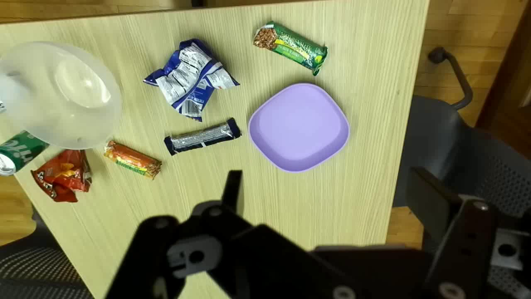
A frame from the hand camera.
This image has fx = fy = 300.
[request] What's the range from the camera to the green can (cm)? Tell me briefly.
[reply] Estimated at 59.7 cm.
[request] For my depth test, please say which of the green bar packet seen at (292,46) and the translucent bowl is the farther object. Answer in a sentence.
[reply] It's the translucent bowl.
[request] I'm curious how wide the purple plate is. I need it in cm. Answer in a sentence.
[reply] My estimate is 18.4 cm.
